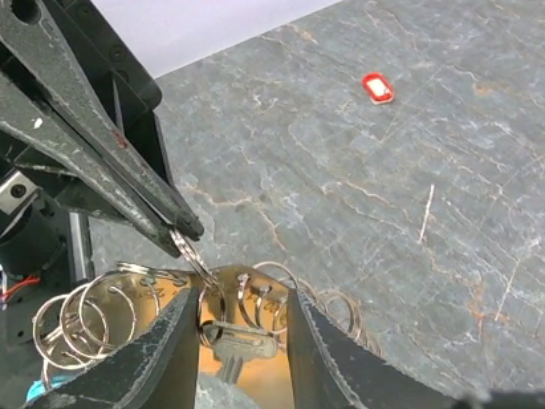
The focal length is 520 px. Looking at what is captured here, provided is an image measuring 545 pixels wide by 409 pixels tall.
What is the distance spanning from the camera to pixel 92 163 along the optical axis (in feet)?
0.476

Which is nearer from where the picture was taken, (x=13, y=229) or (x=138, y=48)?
(x=13, y=229)

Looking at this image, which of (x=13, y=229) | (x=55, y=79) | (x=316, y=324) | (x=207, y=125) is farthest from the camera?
(x=207, y=125)

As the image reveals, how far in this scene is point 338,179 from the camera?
1.681 ft

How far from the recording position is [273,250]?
0.475m

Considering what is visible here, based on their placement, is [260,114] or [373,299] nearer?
[373,299]

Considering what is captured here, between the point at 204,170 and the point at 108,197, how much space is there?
0.420 metres

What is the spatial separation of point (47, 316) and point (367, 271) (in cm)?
29.8

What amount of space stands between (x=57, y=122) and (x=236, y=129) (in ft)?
1.486

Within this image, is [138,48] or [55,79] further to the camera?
[138,48]

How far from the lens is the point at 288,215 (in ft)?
1.632

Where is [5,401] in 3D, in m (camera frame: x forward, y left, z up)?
(0.429, 0.231, -0.170)

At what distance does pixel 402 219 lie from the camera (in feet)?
1.526

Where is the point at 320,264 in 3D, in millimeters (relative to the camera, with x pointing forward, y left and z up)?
(454, -41, -53)

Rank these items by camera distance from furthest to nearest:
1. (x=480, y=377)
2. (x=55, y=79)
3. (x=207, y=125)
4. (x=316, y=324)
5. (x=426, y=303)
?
(x=207, y=125), (x=426, y=303), (x=480, y=377), (x=55, y=79), (x=316, y=324)

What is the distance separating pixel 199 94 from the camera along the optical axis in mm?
654

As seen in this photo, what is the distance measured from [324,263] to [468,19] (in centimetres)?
37.0

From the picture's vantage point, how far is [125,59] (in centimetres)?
19.5

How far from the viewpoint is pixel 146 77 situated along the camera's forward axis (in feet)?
0.669

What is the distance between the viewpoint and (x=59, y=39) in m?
0.149

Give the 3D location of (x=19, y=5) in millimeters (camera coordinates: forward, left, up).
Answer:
(149, 73, 57)

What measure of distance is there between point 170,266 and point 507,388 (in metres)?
0.300
